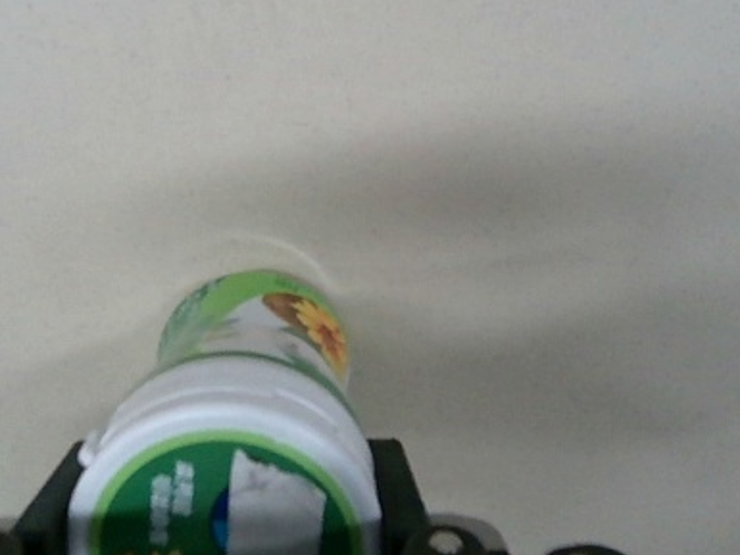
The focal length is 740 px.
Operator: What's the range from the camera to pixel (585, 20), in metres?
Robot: 0.194
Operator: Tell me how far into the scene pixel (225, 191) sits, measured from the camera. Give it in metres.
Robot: 0.195
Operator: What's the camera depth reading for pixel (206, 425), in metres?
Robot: 0.124
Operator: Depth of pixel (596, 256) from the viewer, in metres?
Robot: 0.210
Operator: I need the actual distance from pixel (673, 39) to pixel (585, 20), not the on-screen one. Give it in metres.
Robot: 0.024
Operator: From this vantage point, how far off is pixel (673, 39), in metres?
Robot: 0.198
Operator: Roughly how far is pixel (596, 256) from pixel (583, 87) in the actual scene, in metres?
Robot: 0.046
